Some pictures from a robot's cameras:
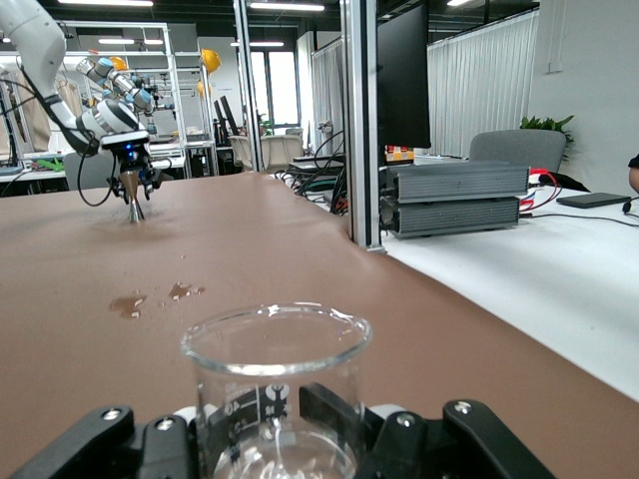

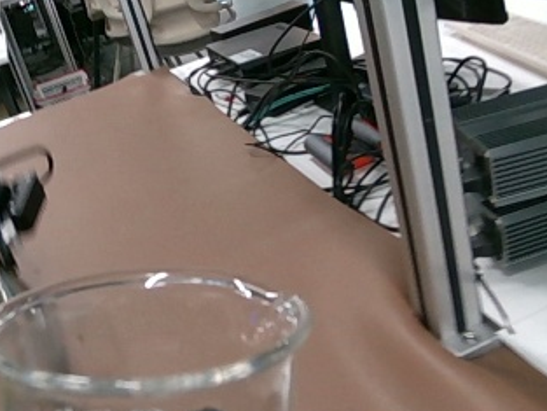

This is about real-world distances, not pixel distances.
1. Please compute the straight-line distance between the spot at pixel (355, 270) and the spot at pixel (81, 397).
0.588 m.
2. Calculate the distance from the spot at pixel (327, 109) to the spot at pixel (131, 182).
0.332 m.
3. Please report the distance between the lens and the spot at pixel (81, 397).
0.094 m.
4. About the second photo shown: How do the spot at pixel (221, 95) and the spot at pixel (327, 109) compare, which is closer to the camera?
The spot at pixel (327, 109).
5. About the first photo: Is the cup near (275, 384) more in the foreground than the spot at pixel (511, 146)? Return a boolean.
True
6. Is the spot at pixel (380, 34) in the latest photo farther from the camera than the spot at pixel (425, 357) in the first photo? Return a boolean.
True
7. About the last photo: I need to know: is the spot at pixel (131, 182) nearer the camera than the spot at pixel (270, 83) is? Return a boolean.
True
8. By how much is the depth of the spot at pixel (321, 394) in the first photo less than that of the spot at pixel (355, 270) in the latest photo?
0.564 m.
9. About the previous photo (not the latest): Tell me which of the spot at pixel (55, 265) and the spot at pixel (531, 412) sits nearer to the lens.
The spot at pixel (531, 412).
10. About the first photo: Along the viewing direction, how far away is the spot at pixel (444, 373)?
0.327 m.
